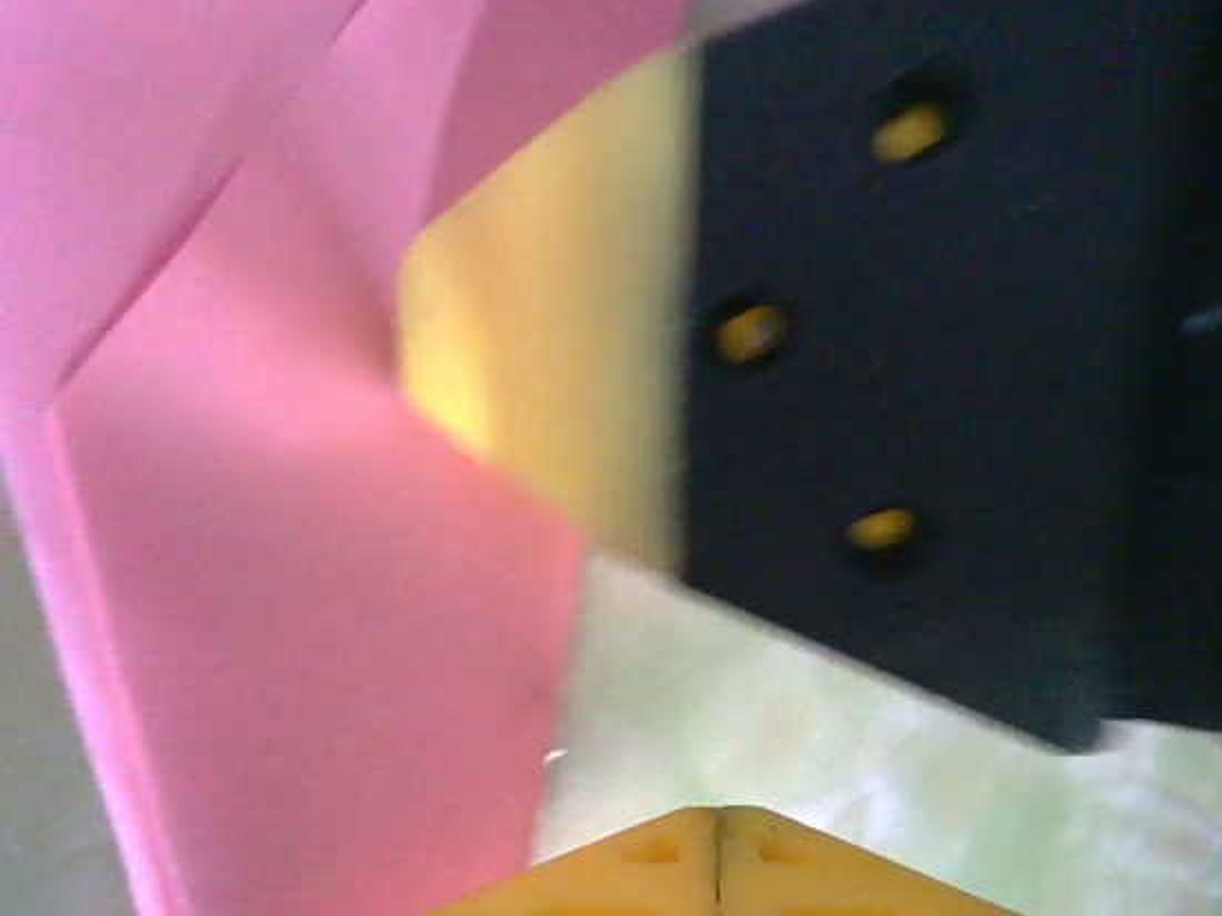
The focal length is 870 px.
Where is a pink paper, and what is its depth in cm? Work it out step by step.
Position in the image: (307, 608)
Endpoints: (23, 525), (566, 525)
Span in pixels = 566 - 23 = 543 px
Actual span ≈ 5.0 cm
Distance from the camera = focal length * actual span / span in pixels = 870 * 5.0 / 543 = 8.0 cm
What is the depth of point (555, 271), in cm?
6.3
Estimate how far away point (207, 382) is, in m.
0.076
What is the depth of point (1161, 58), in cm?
5.0
